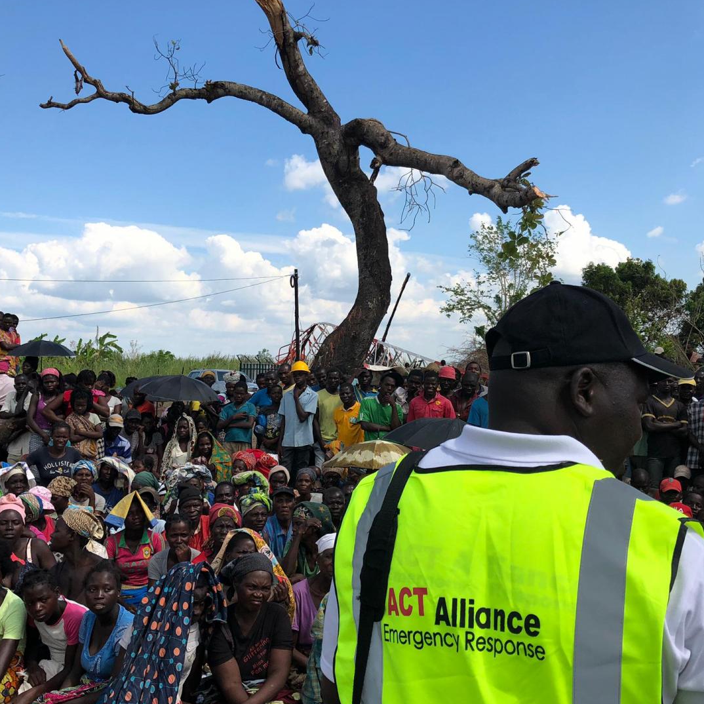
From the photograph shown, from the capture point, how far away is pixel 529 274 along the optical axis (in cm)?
817

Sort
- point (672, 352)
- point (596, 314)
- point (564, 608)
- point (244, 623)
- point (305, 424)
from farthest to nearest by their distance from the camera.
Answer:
point (672, 352) > point (305, 424) > point (244, 623) > point (596, 314) > point (564, 608)

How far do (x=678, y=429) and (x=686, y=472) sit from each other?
0.45 metres

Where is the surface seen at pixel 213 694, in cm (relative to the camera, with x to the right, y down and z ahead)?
(-79, 196, 450)

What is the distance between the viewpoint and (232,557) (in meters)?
5.02

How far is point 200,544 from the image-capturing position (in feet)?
20.0

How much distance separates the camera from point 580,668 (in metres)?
1.01

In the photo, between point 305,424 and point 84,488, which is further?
point 305,424

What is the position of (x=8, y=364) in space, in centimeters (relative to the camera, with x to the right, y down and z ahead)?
(-456, 17, 1042)

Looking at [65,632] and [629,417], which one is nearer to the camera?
[629,417]

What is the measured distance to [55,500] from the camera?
7.01 m

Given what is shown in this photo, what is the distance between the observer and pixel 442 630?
111cm

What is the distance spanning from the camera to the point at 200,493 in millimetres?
6675

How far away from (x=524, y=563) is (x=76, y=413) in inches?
341

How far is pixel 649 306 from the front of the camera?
20.8m

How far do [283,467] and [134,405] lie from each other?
315cm

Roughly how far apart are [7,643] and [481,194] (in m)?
6.12

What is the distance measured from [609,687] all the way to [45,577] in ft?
14.3

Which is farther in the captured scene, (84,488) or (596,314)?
(84,488)

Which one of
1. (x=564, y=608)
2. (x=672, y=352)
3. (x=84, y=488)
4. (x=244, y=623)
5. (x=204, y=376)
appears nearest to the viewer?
(x=564, y=608)

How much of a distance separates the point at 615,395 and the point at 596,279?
23004mm

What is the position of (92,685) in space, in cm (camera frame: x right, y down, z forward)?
(-148, 190, 448)

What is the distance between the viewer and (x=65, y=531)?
5716mm
